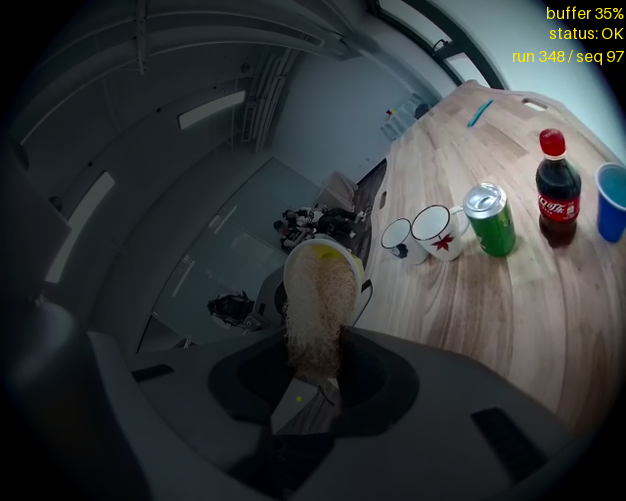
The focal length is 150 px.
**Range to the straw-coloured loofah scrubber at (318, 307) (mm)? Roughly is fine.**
Close to 96 mm.

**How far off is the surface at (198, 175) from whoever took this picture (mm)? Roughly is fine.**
Maybe 2374 mm.

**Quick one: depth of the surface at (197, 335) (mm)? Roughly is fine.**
Depth: 1967 mm.

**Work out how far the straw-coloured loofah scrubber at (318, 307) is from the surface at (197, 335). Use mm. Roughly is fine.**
Looks like 3114 mm.

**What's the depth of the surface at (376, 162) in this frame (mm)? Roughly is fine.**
About 2840 mm.

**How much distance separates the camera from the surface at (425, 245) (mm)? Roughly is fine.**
The depth is 222 mm.

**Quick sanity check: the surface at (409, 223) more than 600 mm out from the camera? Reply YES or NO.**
NO.

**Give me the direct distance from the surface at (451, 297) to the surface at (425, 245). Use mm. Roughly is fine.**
Roughly 106 mm in a straight line.

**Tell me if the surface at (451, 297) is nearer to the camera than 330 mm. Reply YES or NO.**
YES.

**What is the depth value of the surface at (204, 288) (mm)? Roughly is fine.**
About 2221 mm from the camera.

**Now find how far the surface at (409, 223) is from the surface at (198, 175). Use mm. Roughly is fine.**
roughly 3678 mm

